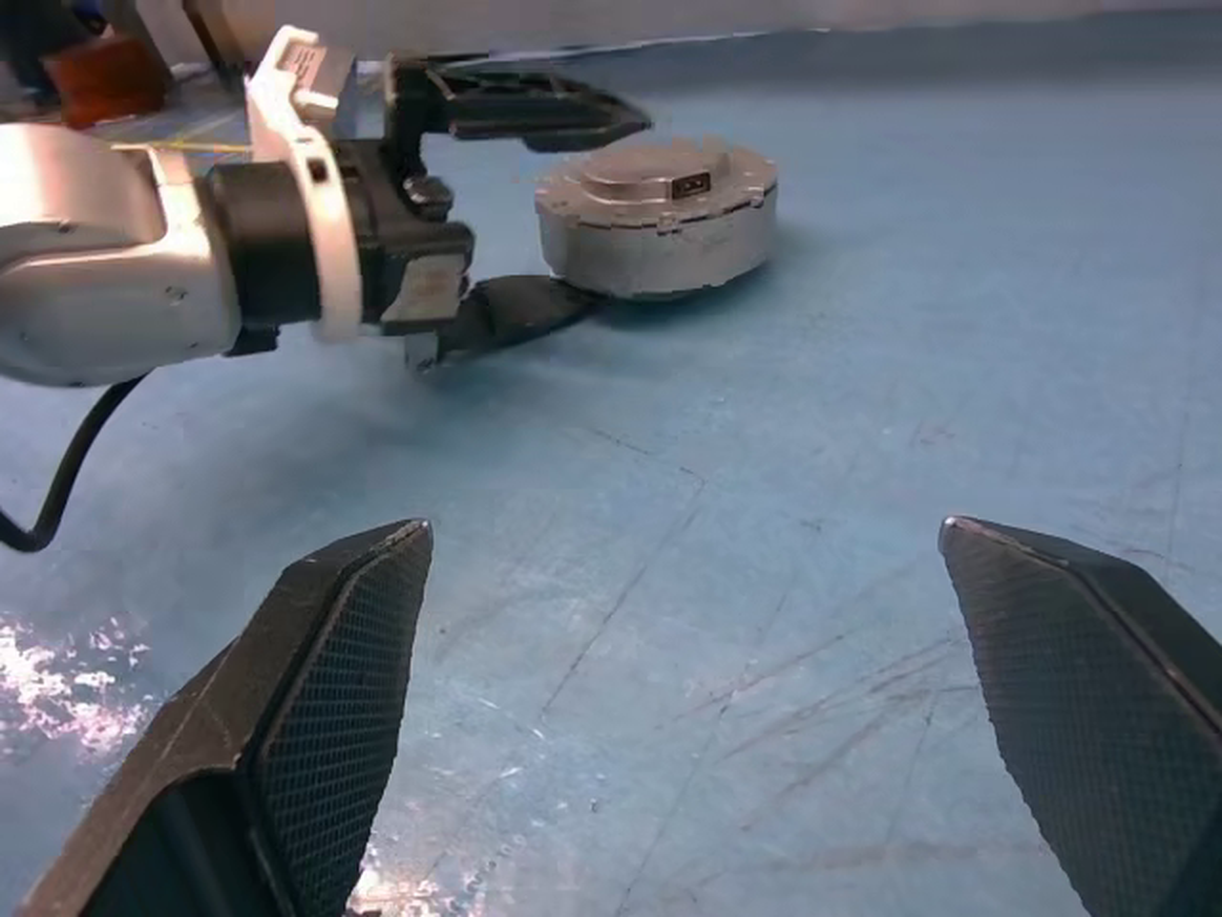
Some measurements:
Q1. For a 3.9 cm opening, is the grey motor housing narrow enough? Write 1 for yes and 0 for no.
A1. 0

